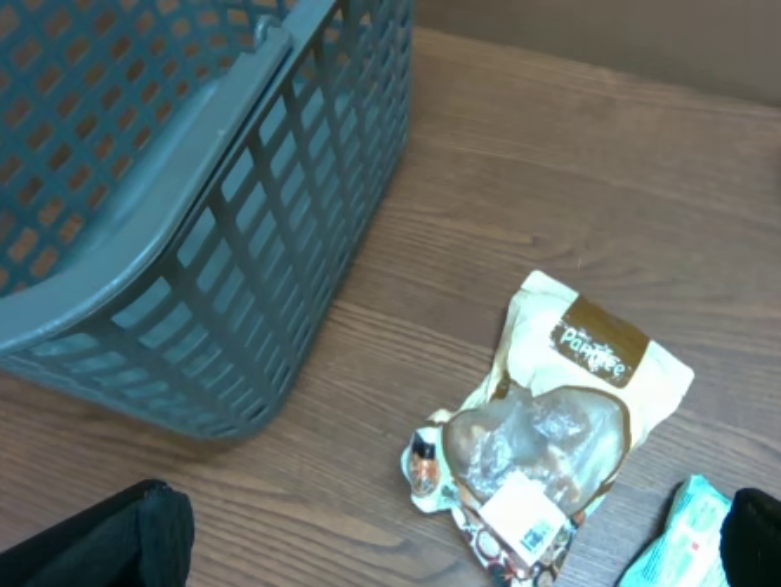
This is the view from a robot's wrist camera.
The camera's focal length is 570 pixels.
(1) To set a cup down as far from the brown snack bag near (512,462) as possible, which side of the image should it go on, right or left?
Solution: left
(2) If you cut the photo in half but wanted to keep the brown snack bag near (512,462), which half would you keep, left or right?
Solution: right
